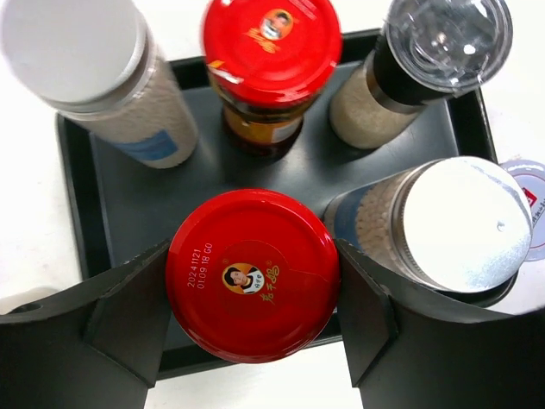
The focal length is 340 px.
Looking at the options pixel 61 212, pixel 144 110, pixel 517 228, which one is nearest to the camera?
pixel 517 228

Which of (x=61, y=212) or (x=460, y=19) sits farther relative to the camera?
(x=61, y=212)

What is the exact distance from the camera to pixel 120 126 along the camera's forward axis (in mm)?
167

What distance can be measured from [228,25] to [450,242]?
0.137 m

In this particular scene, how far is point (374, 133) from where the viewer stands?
256 mm

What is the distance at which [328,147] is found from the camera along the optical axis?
29.3cm

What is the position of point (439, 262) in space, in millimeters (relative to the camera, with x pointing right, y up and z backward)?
(69, -24, -139)

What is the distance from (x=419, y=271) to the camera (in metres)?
0.141

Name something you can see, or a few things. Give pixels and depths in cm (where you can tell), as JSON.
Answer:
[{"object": "clear-topped grinder", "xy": [446, 36]}, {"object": "red-lidded jar", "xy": [252, 273], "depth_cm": 12.3}, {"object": "black tray", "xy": [78, 204], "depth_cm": 25.3}, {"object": "silver-lidded shaker", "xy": [457, 226], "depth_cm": 14.1}, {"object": "grey-lidded shaker", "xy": [73, 45], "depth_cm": 13.3}]

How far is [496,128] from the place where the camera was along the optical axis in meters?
0.306

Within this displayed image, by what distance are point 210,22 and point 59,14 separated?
0.202 ft

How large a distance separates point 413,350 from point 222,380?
24.3 centimetres

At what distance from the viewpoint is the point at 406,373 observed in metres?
0.073

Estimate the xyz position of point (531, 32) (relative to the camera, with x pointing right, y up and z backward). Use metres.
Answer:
(0.238, 0.158, -0.315)

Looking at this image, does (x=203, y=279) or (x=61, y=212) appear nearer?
(x=203, y=279)

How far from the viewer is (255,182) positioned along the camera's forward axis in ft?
0.938

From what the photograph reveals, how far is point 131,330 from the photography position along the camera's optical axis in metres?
0.096

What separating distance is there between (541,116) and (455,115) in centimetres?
8.4
